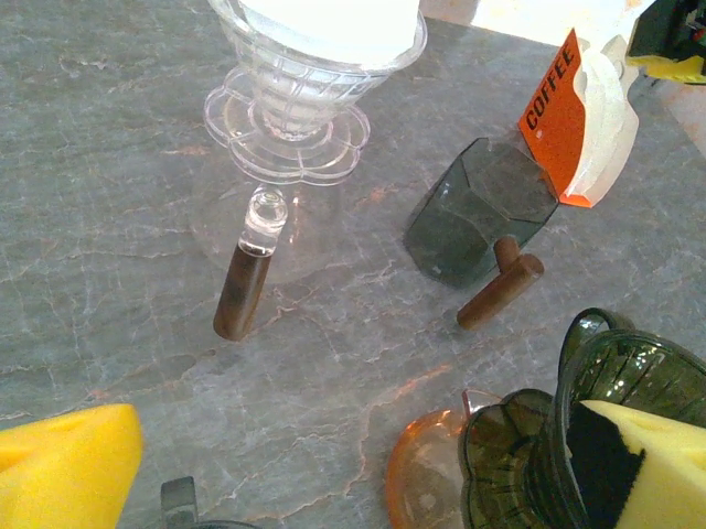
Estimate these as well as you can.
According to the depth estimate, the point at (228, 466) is 0.255 meters from the camera.
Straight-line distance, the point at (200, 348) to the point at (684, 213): 0.602 meters.
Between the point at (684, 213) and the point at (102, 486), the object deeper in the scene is the point at (684, 213).
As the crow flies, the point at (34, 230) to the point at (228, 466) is 0.206 meters.
